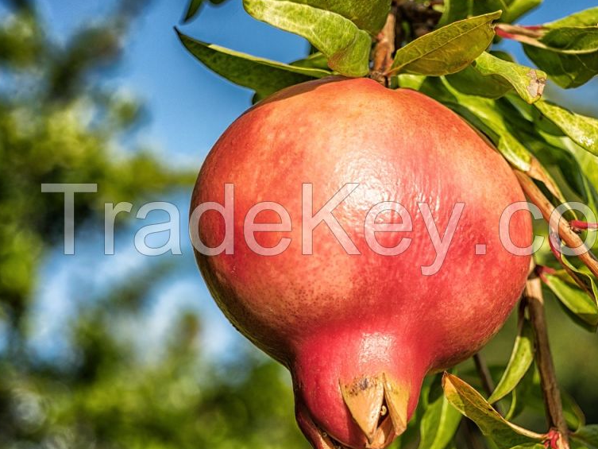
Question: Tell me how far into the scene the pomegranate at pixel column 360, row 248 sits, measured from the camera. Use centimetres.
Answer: It's roughly 28.7 cm from the lens.

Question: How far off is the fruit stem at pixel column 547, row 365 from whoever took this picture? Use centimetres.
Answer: Depth: 34.5 cm.

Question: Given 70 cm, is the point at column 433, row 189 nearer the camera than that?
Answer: yes

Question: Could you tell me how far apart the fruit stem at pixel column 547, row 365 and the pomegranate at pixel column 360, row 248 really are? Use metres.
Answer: Roughly 0.087 m.

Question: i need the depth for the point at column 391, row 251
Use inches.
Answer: 11.3 in, roughly.

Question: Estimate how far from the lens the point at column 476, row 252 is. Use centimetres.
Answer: I'd estimate 29.7 cm.

